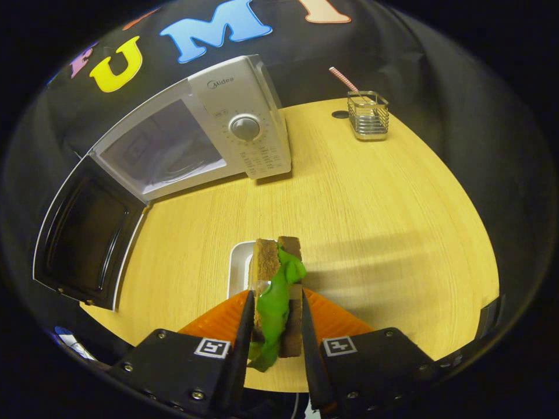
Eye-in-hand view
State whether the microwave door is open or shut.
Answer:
Open
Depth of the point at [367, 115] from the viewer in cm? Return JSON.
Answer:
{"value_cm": 36.2}
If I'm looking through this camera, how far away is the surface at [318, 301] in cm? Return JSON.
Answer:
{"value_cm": 11.4}
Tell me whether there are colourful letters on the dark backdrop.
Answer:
Yes, there are.
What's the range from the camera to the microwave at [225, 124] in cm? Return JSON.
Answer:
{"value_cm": 24.1}
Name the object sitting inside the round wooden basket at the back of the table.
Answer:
The basket is metal wire, not wooden.
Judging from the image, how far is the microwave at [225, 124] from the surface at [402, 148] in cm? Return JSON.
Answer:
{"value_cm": 35.4}
